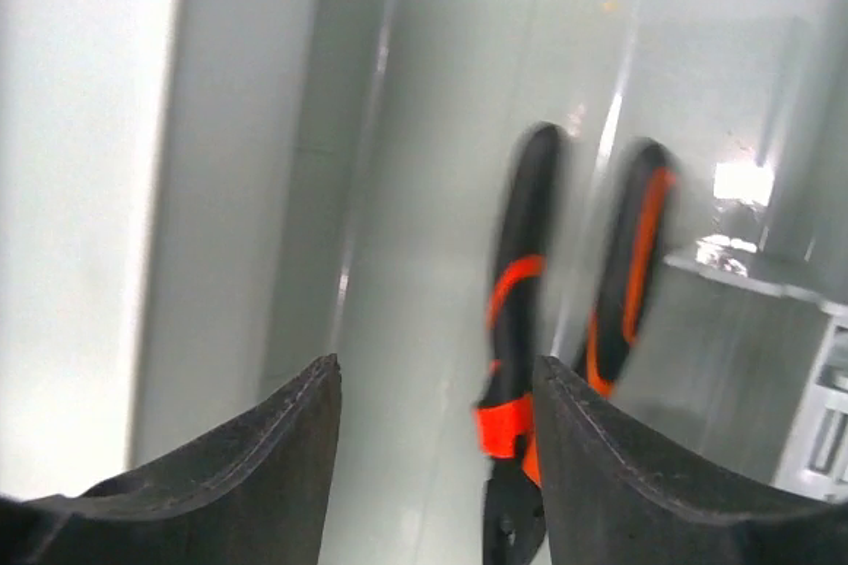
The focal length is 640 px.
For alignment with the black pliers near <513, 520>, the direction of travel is right.
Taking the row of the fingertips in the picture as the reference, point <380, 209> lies above it.
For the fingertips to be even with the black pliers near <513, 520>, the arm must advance 0.6 inches.
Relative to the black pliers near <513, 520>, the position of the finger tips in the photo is higher.
